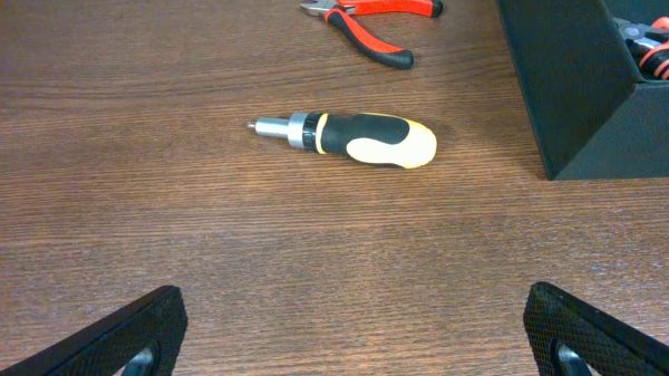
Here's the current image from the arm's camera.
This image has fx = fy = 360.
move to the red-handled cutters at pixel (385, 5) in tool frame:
21 mm right / 68 mm up / 241 mm forward
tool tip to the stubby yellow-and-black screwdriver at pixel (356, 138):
118 mm
